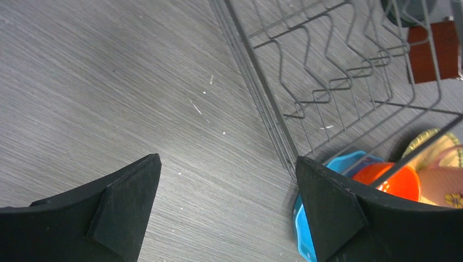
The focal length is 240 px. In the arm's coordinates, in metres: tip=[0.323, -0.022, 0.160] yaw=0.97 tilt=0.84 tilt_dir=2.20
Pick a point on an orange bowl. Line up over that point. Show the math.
Orange bowl: pixel (402, 185)
Where the gripper would land: (186, 136)
Offset right in the image ≈ 0.305 m
Offset up in the image ≈ -0.077 m
Image right, in the arm's axes = (cos(yaw), sin(yaw)) = (cos(0.97), sin(0.97)) = (0.565, 0.825)
Image up, in the arm's axes = (-sin(yaw), cos(yaw)) = (-0.825, 0.565)
Move = offset right × image right + offset up × image up = 0.305 × (0.565, 0.825) + (-0.077) × (-0.825, 0.565) = (0.236, 0.208) m
New position = tip + move = (0.323, -0.022) + (0.236, 0.208) = (0.559, 0.186) m
Length of the move = √(0.236² + 0.208²) = 0.315 m
Already lined up (within 0.02 m)? 0.315 ≥ 0.02, so no
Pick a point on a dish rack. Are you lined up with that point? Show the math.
Dish rack: pixel (320, 51)
Where the gripper would land: (186, 136)
Offset right in the image ≈ 0.187 m
Offset up in the image ≈ 0.114 m
Image right, in the arm's axes = (cos(yaw), sin(yaw)) = (cos(0.97), sin(0.97)) = (0.565, 0.825)
Image up, in the arm's axes = (-sin(yaw), cos(yaw)) = (-0.825, 0.565)
Move = offset right × image right + offset up × image up = 0.187 × (0.565, 0.825) + 0.114 × (-0.825, 0.565) = (0.012, 0.219) m
New position = tip + move = (0.323, -0.022) + (0.012, 0.219) = (0.335, 0.197) m
Length of the move = √(0.012² + 0.219²) = 0.219 m
Lined up (within 0.02 m)? 0.219 ≥ 0.02, so no
